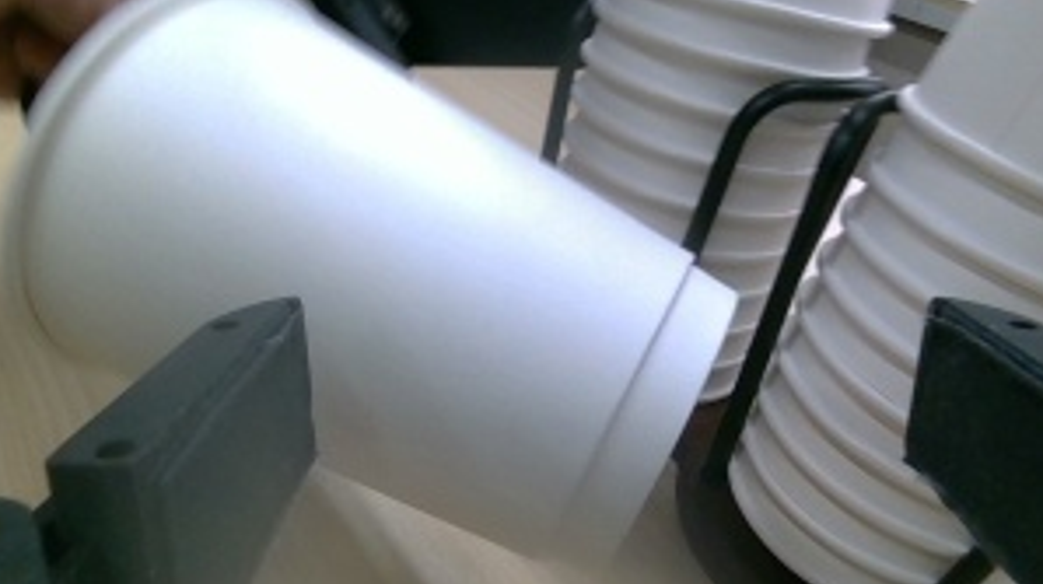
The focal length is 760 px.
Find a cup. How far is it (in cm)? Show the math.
Position in the image: (250, 169)
Edge pixels: (38, 98), (680, 419)
Apparent size = sqrt((680 - 38)^2 + (419 - 98)^2) = 718 px
Actual size: about 11.4 cm
Distance = focal length * actual size / apparent size = 760 * 11.4 / 718 = 12.1 cm
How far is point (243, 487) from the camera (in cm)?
7.7
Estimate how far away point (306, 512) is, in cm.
20.5
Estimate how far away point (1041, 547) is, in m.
0.076
